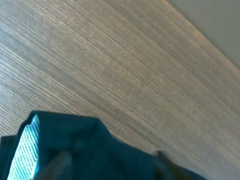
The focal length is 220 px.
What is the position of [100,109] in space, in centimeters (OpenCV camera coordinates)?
(-2.2, 2.2, 24.9)

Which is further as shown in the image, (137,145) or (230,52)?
(230,52)

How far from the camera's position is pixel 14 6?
23.8cm

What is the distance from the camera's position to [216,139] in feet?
1.06

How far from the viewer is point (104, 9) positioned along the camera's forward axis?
0.985 ft

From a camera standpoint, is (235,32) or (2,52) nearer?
(2,52)

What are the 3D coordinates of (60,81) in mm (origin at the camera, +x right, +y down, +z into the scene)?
(-66, -9, 236)

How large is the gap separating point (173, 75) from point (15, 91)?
0.713ft

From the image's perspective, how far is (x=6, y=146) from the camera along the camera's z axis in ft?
0.63

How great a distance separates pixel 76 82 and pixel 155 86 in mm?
113

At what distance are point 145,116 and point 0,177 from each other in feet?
0.55

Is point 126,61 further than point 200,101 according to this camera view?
No

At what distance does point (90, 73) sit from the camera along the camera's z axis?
258mm

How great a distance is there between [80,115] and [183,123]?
0.15m

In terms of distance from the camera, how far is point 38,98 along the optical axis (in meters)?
0.22

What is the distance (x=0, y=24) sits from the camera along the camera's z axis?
22.5cm

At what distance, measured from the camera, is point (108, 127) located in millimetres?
246
